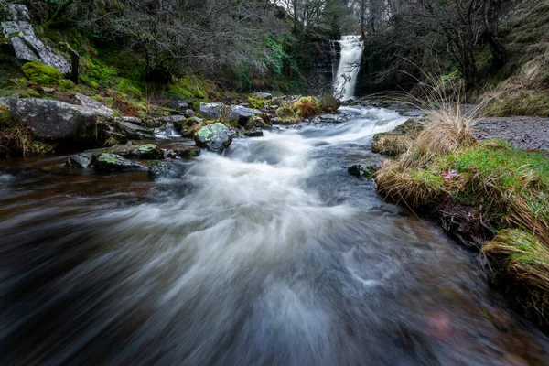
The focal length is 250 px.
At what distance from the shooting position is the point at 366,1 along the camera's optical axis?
18.3 metres

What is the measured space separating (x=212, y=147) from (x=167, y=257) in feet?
12.9

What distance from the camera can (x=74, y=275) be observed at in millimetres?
1938

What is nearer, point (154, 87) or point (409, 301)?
point (409, 301)

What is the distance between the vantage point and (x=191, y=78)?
13828mm

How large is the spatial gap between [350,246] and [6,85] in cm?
816

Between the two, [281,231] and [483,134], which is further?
[483,134]

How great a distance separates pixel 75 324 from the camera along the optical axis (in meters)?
1.52

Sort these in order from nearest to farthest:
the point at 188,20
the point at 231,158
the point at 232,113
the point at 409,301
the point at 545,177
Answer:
the point at 409,301, the point at 545,177, the point at 231,158, the point at 232,113, the point at 188,20

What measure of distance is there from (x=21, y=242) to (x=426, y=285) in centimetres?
350

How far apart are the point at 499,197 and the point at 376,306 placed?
1.60 metres

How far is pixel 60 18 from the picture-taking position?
8.50 metres

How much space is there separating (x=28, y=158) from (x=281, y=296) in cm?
524

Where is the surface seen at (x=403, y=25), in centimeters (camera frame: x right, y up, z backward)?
(506, 621, -970)

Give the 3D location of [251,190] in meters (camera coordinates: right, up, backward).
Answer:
(-0.39, -0.13, -4.07)

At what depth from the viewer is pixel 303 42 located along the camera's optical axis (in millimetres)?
21922

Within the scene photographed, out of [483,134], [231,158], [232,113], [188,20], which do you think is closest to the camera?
[483,134]

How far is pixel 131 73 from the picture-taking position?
10.6 metres

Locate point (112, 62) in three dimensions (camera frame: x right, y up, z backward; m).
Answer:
(-6.79, 5.03, -10.29)

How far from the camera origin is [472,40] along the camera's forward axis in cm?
805

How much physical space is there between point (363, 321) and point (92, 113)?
605 centimetres

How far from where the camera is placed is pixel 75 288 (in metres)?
1.82

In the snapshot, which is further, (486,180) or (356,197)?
(356,197)
